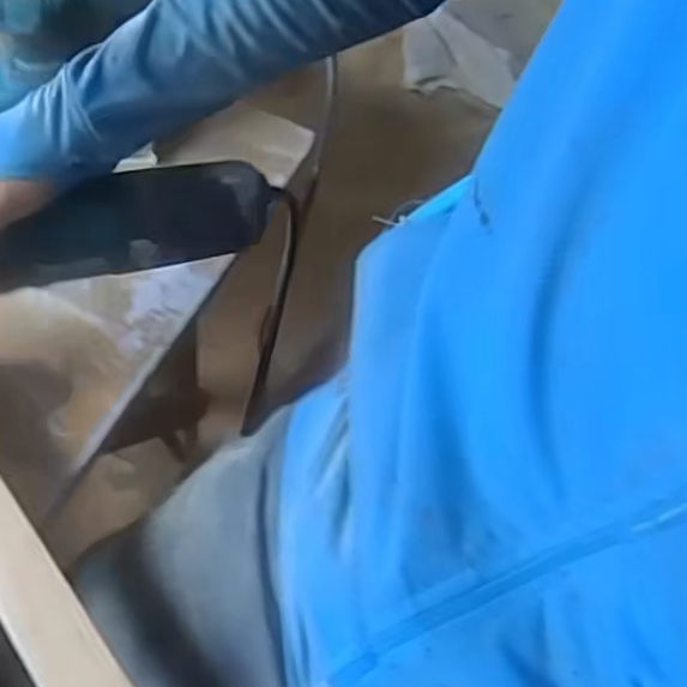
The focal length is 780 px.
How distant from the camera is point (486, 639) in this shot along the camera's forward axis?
30.4 centimetres

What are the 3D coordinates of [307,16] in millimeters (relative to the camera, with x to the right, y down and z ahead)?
(-21, -180, 421)

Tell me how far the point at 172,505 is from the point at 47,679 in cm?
14.4

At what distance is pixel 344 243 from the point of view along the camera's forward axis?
183.7 centimetres

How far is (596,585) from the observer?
1.004ft

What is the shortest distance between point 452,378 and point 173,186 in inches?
9.38

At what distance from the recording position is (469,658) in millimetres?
302

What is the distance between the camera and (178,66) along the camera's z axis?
16.32 inches

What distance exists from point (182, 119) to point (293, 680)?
0.319 metres

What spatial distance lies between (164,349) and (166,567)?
16.8 cm

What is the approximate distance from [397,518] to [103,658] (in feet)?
0.641

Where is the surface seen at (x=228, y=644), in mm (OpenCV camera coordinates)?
(-69, 172, 450)

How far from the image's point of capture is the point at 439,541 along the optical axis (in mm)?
310

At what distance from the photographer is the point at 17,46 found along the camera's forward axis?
571mm

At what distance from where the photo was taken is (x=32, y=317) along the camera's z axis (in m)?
0.563

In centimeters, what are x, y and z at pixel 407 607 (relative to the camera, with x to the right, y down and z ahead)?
(2.1, 9.9, 30.8)

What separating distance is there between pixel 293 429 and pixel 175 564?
0.113 metres

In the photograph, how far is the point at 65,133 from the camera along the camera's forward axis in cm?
40.3
